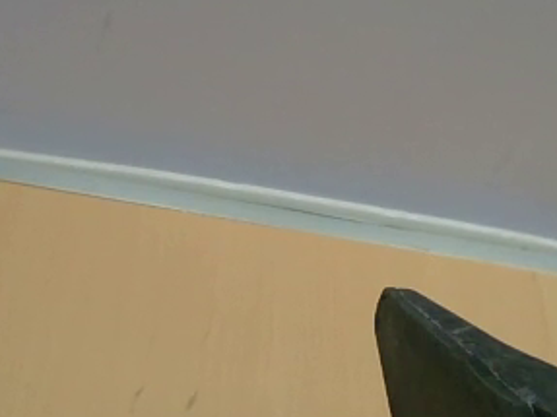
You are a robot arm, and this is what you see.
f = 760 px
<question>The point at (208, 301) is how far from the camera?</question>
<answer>524 mm</answer>
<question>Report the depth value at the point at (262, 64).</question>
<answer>526 mm</answer>
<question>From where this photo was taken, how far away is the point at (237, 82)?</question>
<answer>538 mm</answer>
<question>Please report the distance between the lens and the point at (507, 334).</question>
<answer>560 mm</answer>
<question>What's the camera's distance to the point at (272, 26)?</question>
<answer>504 mm</answer>
